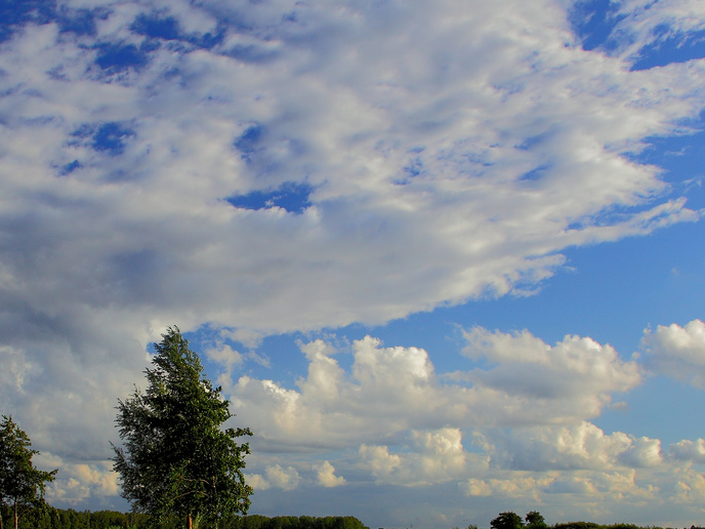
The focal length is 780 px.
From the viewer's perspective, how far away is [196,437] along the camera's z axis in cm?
5090

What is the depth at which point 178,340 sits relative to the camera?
53988 millimetres

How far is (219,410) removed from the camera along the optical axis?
170ft

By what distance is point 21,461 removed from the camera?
230ft
